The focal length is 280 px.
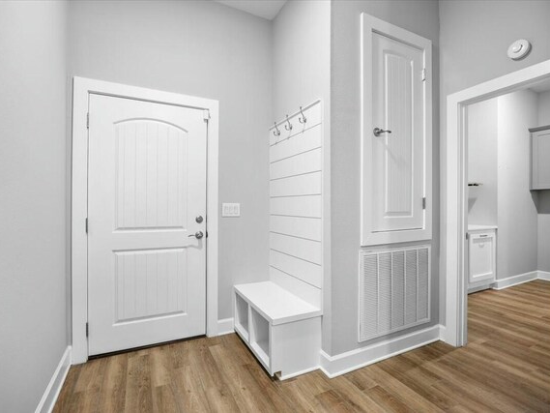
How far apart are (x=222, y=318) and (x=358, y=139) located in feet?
6.21

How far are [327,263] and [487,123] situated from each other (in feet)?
12.7

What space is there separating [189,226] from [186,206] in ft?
0.58

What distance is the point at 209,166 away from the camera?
2.42 metres

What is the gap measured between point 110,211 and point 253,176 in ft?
4.08

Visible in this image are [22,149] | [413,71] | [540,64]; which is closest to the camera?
[22,149]

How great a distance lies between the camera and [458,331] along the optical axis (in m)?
2.30

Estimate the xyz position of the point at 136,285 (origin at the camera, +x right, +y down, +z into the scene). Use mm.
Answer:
(-1096, 627, 2156)

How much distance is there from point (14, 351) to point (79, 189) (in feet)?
3.88

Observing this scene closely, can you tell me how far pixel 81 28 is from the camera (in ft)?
6.59

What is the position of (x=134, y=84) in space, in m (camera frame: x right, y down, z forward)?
(-1.12, -0.97, 2.18)

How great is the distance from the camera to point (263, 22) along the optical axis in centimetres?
271

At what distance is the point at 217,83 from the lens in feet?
8.18

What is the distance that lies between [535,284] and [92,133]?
5.84m

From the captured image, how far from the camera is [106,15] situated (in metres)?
2.09

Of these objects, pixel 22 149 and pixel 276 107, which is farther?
pixel 276 107

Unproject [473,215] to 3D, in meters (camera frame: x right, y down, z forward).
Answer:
(2.96, 0.13, 4.24)

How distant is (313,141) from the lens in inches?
80.6

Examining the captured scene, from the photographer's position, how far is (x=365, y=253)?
2010 mm

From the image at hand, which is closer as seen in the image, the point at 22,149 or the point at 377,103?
the point at 22,149

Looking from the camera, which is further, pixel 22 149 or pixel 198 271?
pixel 198 271

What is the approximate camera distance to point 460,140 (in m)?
2.29

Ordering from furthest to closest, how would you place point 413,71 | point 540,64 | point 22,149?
point 413,71 > point 540,64 > point 22,149
